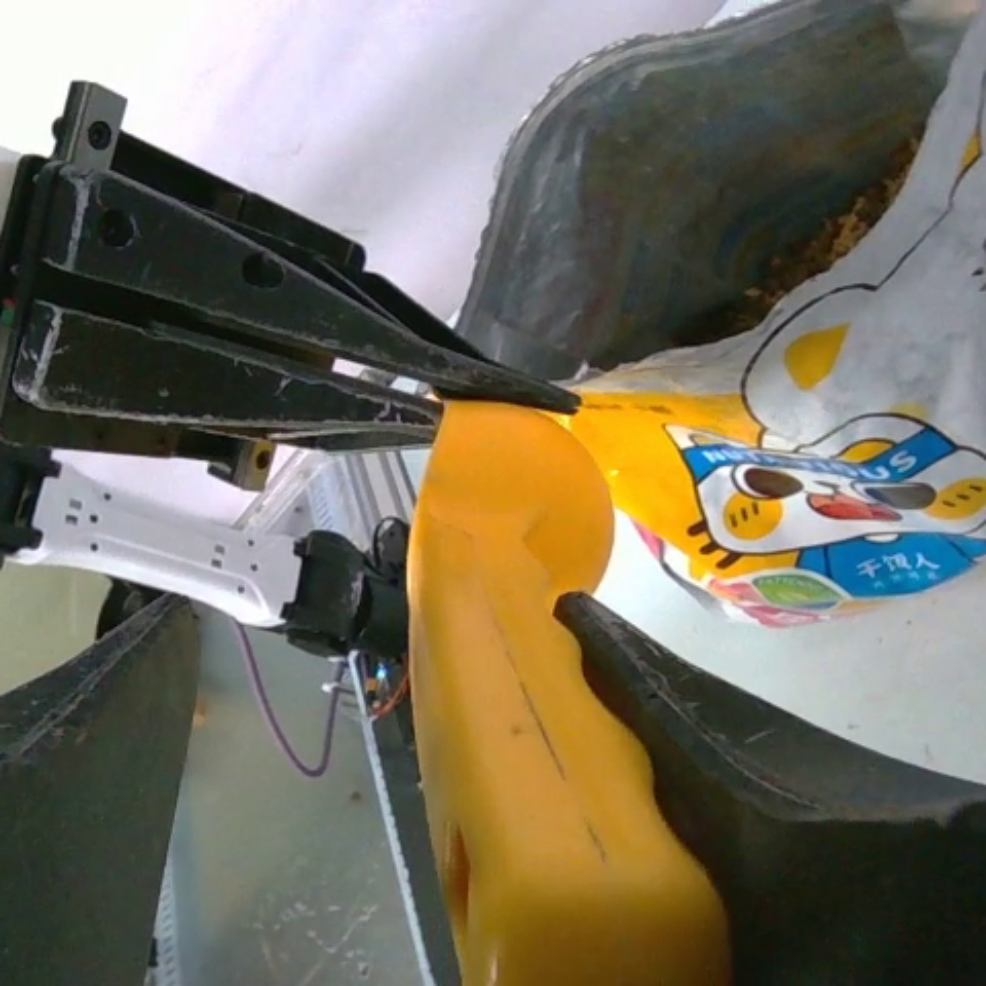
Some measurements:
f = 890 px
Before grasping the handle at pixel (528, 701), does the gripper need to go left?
No.

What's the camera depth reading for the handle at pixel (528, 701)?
105 mm.

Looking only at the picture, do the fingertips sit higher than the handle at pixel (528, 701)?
Yes.

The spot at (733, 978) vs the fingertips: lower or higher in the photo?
Lower.

